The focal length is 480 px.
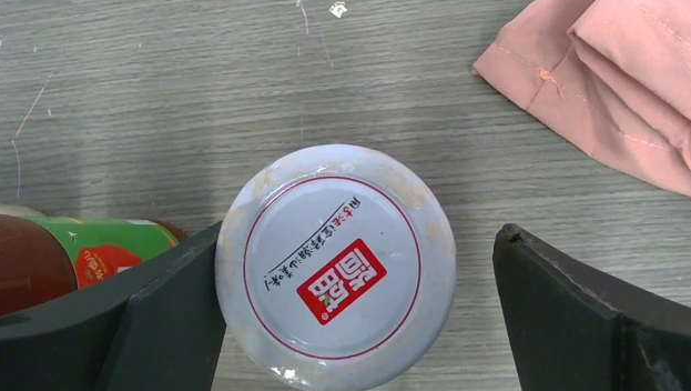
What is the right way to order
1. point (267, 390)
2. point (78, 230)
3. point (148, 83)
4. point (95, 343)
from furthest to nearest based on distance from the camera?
point (148, 83)
point (267, 390)
point (78, 230)
point (95, 343)

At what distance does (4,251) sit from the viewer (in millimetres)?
130

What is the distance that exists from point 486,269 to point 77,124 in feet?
0.682

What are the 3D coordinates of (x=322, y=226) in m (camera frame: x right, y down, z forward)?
(-0.005, 0.007, 0.114)

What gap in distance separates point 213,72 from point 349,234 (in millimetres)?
152

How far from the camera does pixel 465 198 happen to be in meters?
0.207

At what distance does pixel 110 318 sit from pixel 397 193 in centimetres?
6.3

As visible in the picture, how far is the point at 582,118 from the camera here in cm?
19.3

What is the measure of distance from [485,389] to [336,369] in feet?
0.371

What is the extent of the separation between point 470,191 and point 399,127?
1.67 inches

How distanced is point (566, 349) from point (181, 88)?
0.205 metres

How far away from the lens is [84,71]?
0.244m

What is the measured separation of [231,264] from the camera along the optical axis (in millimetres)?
119

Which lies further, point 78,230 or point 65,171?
point 65,171

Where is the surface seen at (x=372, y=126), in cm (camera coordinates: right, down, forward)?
(1.2, -3.1, 21.6)

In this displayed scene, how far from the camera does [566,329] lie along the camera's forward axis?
0.093 metres

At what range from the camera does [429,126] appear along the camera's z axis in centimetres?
21.1

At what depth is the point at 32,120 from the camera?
0.813ft

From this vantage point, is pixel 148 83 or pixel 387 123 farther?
pixel 148 83

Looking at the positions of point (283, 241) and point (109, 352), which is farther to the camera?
point (283, 241)

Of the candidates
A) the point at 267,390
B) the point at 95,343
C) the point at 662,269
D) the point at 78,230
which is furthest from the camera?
the point at 267,390

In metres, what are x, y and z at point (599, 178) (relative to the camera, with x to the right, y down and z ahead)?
(0.108, -0.007, 0.197)

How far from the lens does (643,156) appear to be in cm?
18.3
